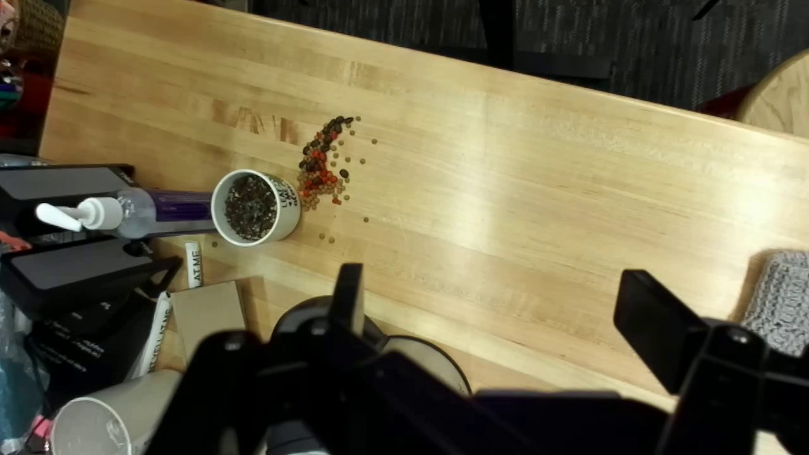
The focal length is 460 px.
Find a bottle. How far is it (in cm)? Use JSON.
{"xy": [141, 213], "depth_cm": 41.0}
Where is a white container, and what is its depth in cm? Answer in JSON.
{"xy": [287, 201], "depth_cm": 49.3}
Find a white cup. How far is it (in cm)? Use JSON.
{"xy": [133, 402], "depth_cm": 48.0}
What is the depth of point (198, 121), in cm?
55.8
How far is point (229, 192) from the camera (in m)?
0.506
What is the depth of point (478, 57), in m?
1.251
